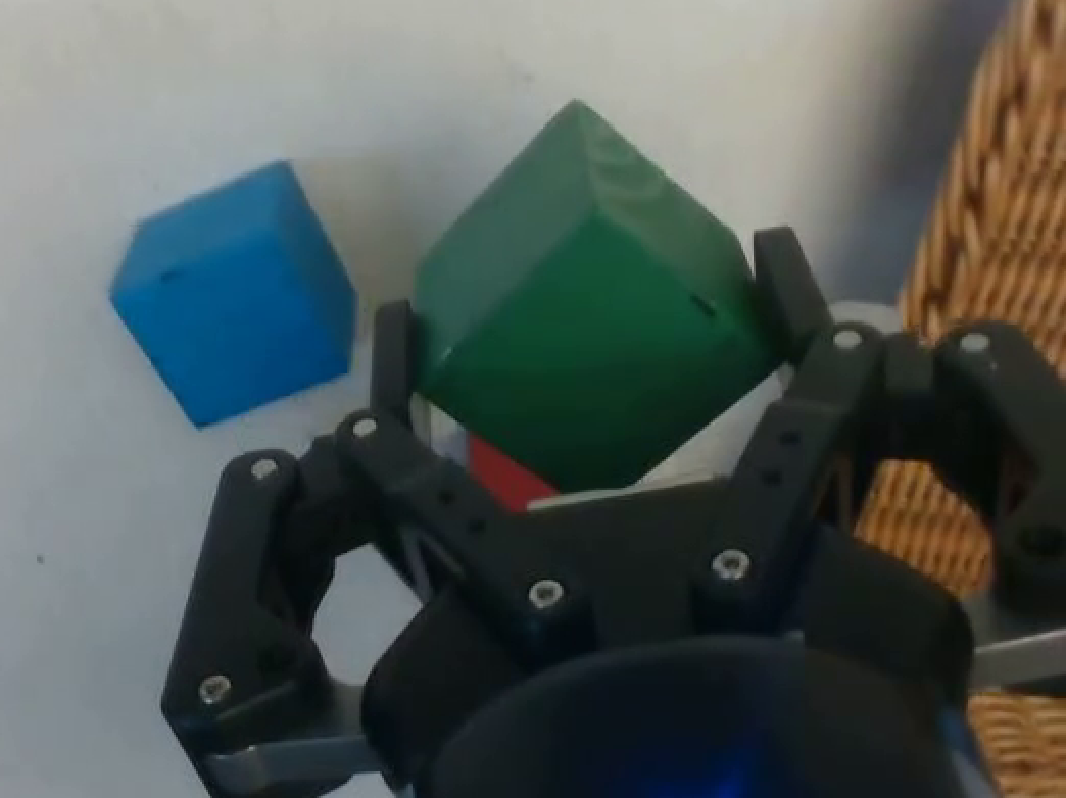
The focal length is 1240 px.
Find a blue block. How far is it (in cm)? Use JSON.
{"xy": [233, 292], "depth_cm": 33.1}
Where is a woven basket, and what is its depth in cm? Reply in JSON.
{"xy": [977, 229], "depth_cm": 30.7}
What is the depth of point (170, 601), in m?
0.463
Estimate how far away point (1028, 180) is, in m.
0.349
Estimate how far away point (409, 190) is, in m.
0.366
